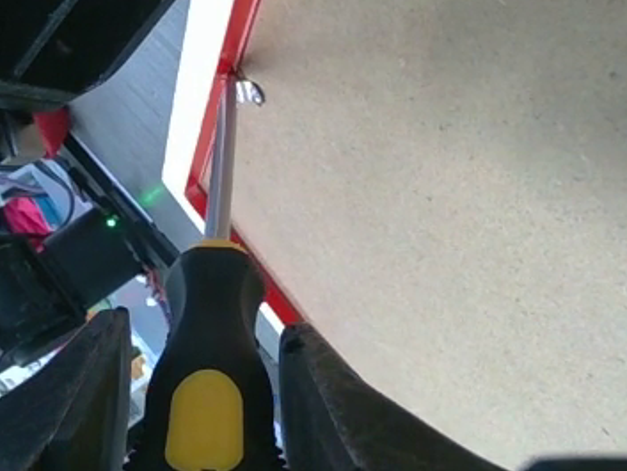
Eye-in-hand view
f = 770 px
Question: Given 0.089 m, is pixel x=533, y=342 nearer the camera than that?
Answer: No

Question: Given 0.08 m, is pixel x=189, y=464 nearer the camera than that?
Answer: No

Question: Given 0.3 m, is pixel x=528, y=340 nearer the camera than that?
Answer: Yes

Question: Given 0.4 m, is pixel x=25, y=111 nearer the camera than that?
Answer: Yes

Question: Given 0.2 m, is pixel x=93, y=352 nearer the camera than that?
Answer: Yes

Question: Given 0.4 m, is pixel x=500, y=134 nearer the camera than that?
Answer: Yes

